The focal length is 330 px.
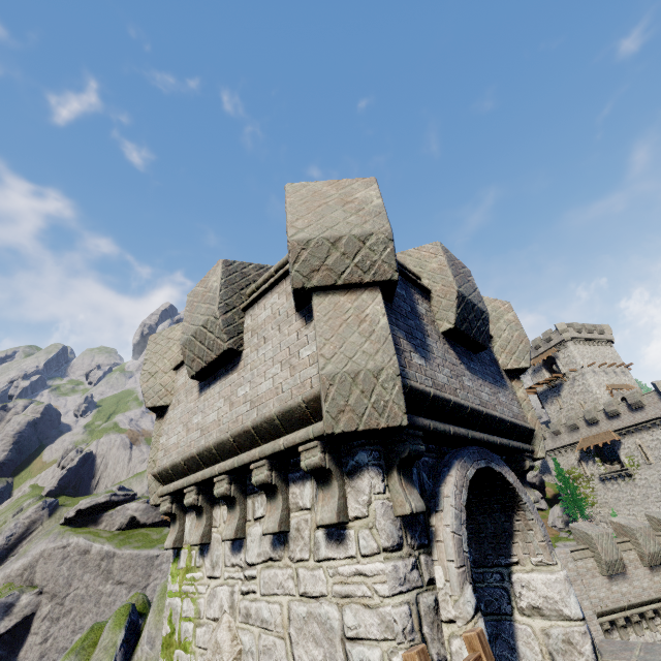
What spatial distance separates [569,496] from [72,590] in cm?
6763

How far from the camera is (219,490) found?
4.84 meters

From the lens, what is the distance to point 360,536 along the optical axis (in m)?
3.38

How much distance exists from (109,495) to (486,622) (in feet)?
215

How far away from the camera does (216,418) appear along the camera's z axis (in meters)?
5.30

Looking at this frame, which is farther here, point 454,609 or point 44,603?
point 44,603

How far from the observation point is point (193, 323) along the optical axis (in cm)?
588

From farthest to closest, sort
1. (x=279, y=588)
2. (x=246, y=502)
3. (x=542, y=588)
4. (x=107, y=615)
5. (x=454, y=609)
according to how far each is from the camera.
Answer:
(x=107, y=615), (x=542, y=588), (x=246, y=502), (x=279, y=588), (x=454, y=609)

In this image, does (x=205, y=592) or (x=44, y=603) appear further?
(x=44, y=603)

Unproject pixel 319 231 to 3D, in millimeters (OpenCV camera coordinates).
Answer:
(-140, -1278, 4281)

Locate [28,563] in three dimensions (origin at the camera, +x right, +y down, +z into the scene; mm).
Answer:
(-42133, 32482, 46094)

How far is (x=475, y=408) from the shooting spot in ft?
16.3

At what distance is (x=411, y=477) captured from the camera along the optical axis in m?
3.79

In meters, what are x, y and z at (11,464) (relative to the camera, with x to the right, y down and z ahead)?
(-72.43, 30.40, 75.12)

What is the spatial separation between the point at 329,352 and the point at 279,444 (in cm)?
136

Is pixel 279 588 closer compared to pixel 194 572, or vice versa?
pixel 279 588

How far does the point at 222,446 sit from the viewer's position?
4918 mm

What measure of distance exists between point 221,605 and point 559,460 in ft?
196

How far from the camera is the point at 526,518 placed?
5.52 meters

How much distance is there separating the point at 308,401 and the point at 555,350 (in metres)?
64.7

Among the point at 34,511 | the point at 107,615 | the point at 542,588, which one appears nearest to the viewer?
the point at 542,588

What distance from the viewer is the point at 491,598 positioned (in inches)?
223

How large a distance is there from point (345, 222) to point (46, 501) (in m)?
82.1
